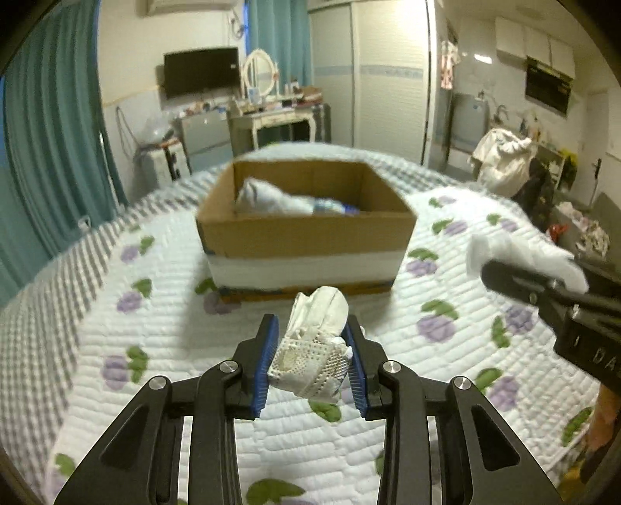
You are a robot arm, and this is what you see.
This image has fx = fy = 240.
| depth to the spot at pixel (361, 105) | 210 cm. |
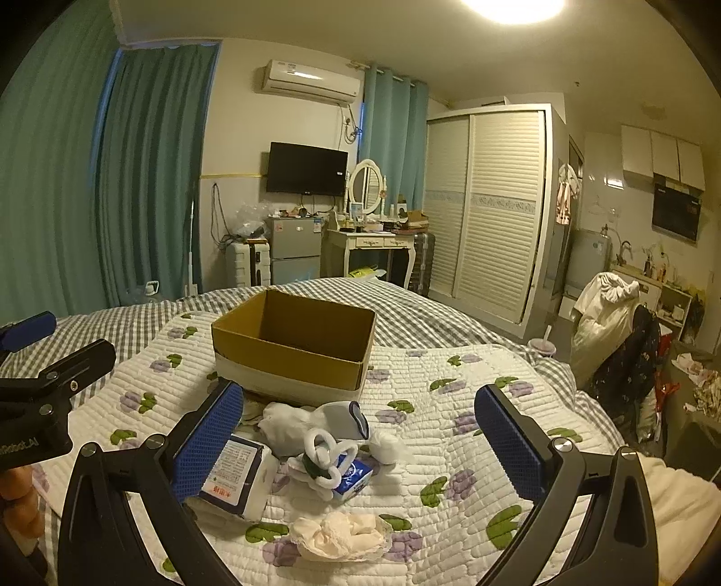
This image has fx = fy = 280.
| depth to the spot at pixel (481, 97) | 241 cm. |
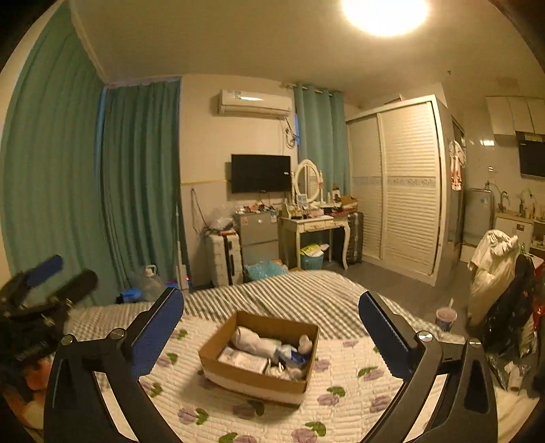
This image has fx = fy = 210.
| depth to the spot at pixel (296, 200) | 252 cm. |
